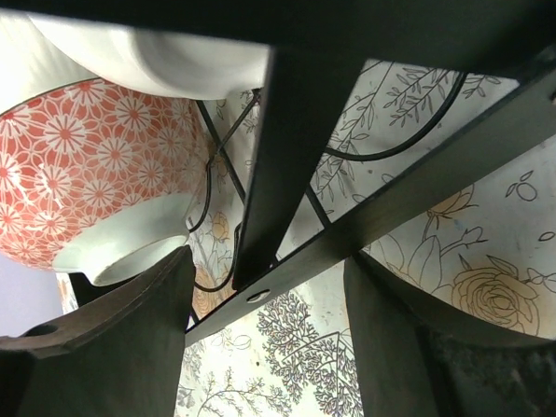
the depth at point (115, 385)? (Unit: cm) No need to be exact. 7 cm
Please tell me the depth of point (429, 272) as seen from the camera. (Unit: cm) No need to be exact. 14 cm
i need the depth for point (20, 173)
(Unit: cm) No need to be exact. 14 cm
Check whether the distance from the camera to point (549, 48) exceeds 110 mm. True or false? false
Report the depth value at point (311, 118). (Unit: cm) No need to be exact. 7 cm
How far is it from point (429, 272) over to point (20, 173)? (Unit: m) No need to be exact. 0.15 m
